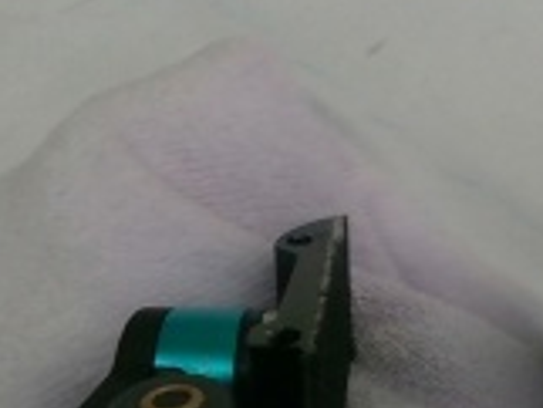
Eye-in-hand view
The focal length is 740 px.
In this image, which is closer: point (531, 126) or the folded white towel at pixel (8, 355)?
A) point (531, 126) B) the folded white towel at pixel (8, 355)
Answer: B)
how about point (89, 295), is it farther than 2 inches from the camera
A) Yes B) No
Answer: A)
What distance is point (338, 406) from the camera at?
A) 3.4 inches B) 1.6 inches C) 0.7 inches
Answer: A)
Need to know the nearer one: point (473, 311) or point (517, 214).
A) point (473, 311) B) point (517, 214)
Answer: A)
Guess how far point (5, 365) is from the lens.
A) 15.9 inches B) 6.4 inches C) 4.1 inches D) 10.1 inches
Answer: C)
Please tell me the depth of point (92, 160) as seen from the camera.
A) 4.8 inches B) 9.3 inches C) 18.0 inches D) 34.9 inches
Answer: A)
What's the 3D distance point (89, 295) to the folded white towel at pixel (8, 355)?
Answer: 0.5 inches
